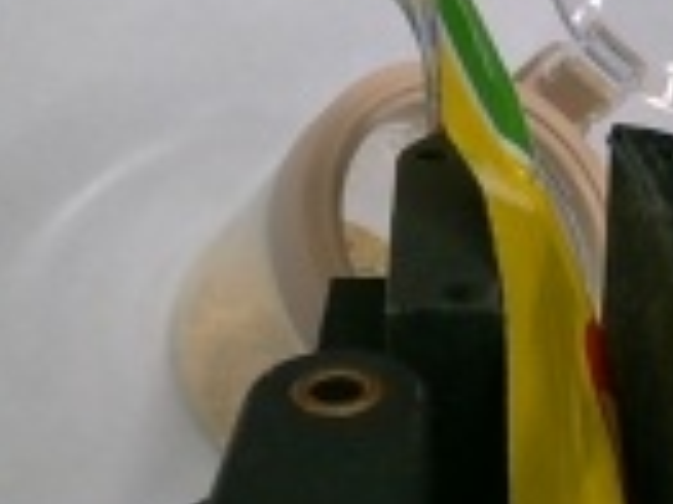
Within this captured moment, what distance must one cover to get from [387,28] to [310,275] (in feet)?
0.524

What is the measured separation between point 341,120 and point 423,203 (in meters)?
0.129

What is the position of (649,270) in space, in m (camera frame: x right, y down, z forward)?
(0.026, 0.001, 0.089)

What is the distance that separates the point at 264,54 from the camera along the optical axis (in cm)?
33.7

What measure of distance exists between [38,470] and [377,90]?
0.124 metres

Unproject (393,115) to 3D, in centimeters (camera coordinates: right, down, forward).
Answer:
(1.2, -2.9, 23.3)

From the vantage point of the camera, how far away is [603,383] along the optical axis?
0.098 meters

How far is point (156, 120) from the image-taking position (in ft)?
1.036

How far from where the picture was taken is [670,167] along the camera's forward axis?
0.096 meters

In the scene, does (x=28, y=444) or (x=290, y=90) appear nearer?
(x=28, y=444)

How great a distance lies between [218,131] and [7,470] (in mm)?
108

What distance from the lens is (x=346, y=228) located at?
0.223 m

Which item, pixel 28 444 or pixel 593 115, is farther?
pixel 28 444

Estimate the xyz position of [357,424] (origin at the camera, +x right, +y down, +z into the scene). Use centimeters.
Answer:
(0.1, 1.1, 7.2)

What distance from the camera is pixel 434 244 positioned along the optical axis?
0.298ft

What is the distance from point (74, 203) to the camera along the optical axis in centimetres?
29.9

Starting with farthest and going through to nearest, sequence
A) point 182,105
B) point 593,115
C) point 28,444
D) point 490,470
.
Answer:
1. point 182,105
2. point 28,444
3. point 593,115
4. point 490,470

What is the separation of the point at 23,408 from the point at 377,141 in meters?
0.112

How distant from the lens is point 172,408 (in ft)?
0.955

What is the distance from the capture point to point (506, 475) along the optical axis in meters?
0.084

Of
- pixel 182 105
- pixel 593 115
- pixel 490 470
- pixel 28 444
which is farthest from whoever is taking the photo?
pixel 182 105

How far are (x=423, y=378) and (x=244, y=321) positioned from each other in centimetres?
21.6
